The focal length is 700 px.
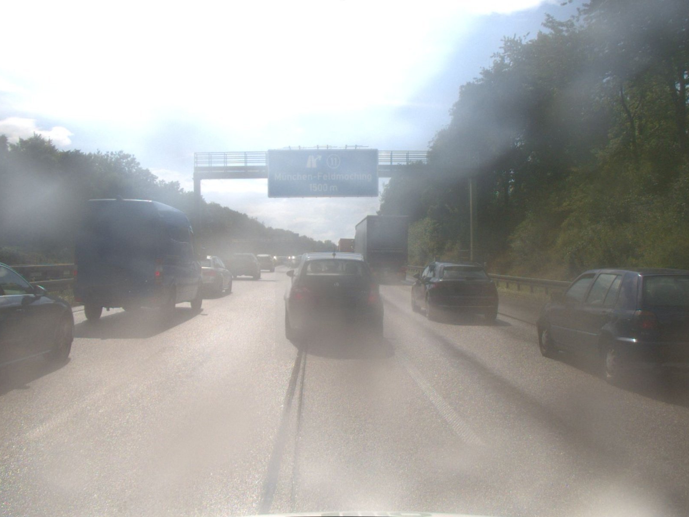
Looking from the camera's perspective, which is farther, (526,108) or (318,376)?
(526,108)

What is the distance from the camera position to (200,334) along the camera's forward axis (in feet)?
43.4

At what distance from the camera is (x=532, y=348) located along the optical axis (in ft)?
38.8

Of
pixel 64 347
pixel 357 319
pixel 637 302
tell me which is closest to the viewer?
pixel 637 302

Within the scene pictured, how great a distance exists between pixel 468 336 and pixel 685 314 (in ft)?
19.9

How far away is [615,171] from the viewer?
40.9 m

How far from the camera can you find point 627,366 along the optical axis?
8.37m

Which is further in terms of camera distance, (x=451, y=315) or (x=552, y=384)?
(x=451, y=315)

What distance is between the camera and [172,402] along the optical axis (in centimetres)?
709

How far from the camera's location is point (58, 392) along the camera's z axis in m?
7.70

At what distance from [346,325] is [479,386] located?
3.61 meters

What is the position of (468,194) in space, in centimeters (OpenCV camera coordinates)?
(928, -455, 5195)

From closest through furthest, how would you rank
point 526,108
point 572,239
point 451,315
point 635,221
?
point 451,315 < point 635,221 < point 572,239 < point 526,108

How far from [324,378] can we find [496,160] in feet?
173

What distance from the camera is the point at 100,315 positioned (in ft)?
48.5

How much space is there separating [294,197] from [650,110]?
78.8ft

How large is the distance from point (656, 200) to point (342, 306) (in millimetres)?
24322

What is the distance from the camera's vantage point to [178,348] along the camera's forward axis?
38.0 feet

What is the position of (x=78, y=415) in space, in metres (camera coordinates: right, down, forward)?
(-2.55, 1.44, 6.67)

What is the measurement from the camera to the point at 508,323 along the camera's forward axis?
1661 centimetres

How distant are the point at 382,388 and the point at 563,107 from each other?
48.6 meters

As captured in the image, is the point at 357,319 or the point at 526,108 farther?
the point at 526,108

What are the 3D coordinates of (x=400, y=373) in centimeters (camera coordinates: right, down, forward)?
(74, 144, 912)
